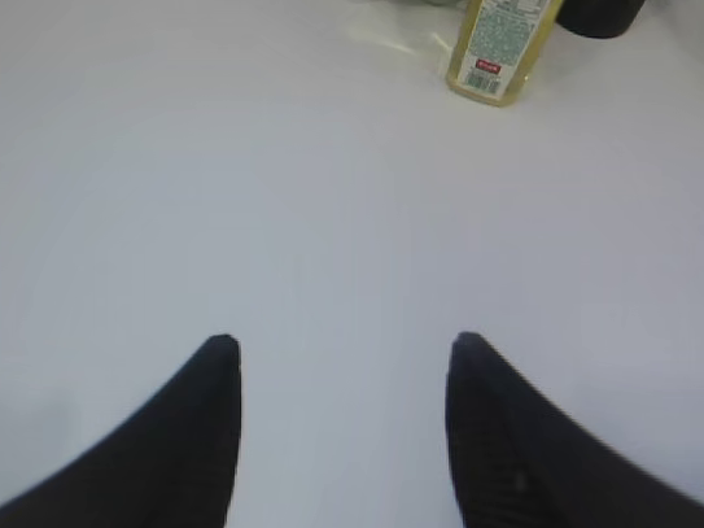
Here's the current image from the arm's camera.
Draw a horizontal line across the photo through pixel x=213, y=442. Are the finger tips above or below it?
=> Above
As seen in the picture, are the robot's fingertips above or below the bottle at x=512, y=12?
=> Below
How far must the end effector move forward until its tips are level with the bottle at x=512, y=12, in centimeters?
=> Approximately 35.3 centimeters
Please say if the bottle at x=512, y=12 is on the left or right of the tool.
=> Right
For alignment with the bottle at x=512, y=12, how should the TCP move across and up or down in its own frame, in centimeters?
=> 11.7 centimeters right, 4.1 centimeters up
